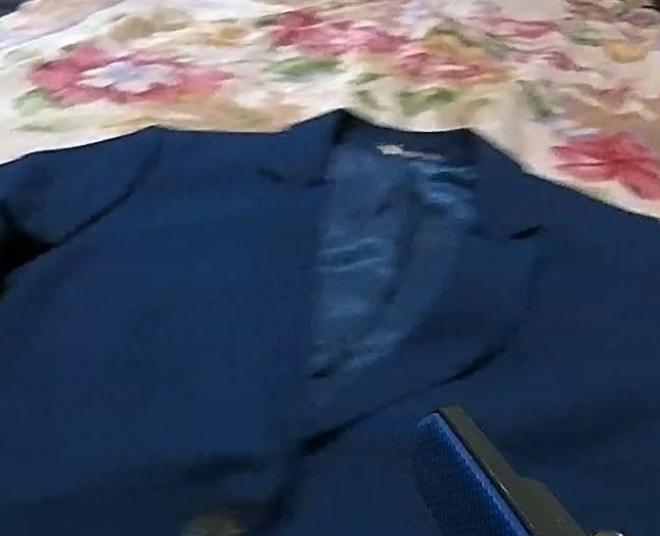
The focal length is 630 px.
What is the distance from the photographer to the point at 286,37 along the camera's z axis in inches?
32.93

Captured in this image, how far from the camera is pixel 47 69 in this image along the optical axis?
2.224 feet

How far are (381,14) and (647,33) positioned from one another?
535 millimetres

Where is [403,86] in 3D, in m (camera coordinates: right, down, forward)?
(0.087, -0.195, 0.689)

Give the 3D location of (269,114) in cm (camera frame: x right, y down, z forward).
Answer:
(-5.5, -14.8, 61.0)

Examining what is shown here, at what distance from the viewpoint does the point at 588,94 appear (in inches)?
28.51

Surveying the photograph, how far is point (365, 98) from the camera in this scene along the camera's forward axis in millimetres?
653

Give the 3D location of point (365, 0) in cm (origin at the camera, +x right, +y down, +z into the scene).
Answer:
(8.3, -46.6, 107.9)

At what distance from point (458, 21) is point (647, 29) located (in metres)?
0.448

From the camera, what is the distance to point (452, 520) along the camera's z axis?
10.8 cm

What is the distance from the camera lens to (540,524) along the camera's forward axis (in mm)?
87

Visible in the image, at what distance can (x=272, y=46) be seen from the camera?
31.35 inches

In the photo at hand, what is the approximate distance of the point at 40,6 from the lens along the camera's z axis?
958 mm

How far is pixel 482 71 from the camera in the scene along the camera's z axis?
0.755 meters
